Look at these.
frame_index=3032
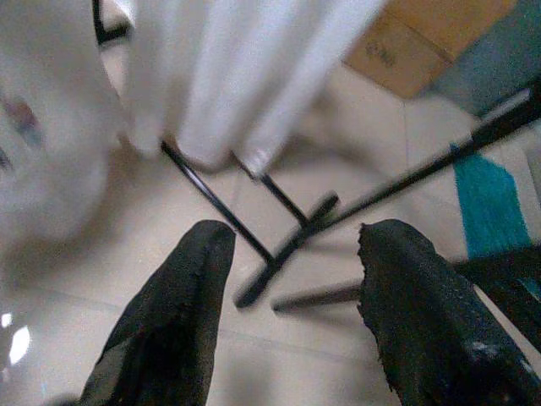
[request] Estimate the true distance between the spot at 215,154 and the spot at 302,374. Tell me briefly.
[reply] Just about 0.485 m.
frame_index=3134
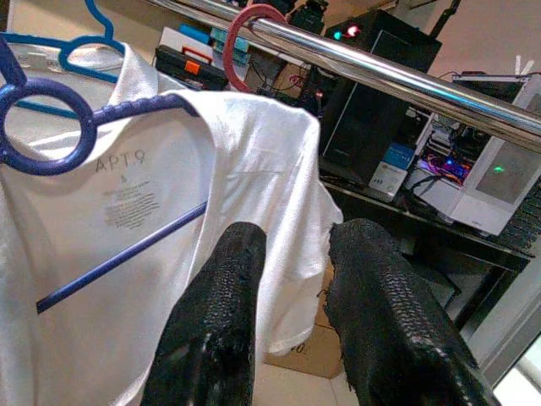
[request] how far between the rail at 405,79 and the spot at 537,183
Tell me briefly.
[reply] About 1.087 m, straight-line.
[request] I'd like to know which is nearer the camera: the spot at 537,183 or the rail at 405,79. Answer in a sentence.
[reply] I'd say the rail at 405,79.
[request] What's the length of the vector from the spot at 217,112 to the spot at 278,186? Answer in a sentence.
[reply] They're about 0.097 m apart.
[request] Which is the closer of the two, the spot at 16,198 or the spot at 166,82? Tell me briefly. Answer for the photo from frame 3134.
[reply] Looks like the spot at 16,198.
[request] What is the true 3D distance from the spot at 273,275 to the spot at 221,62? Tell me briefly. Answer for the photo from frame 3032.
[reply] Around 0.453 m.
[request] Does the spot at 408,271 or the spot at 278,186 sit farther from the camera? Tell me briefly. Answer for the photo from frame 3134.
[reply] The spot at 278,186.
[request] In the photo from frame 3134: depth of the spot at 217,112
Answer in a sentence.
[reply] The depth is 0.219 m.
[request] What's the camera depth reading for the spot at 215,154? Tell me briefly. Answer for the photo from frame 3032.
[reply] Approximately 0.684 m.
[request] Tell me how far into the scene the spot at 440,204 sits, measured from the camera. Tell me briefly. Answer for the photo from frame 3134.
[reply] Around 1.102 m.
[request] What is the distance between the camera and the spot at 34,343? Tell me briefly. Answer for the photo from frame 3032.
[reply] About 0.538 m from the camera.
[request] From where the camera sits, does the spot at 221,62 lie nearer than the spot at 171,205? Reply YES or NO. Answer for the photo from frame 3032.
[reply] YES
